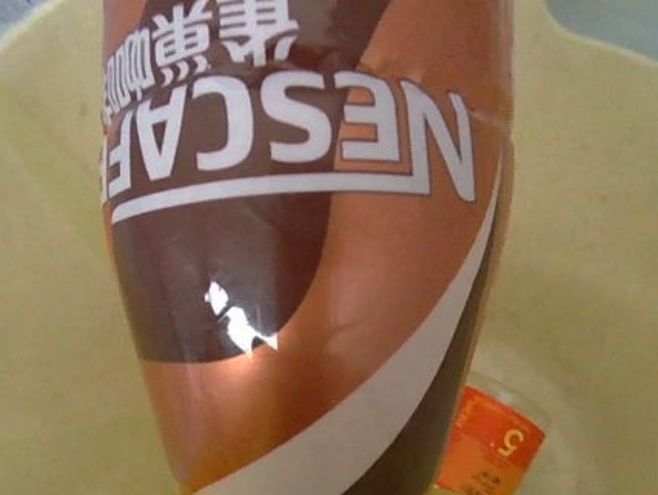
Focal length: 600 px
[request] Checking: how far is the brown plastic coffee bottle at pixel <307, 235> from my camera right now?
[reply] 2.4 inches
[request] Depth of the spot at pixel <379, 151> from the viewer?
[reply] 2.5 inches
[request] Give me the depth of the spot at pixel <523, 175>.
[reply] 10.0 inches
[request] Distance of the spot at pixel <28, 431> relative to the brown plastic coffee bottle at pixel <307, 235>?
[reply] 6.7 inches
[request] How far away does the spot at pixel <644, 74> sit from the point where this was shot?
[reply] 7.8 inches
[request] Tell me which of the spot at pixel <632, 53> and the spot at pixel <489, 370> is more distant from the lens.
[reply] the spot at pixel <489, 370>
[request] How far from the camera would you say the spot at pixel <412, 16> is?
[reply] 2.6 inches
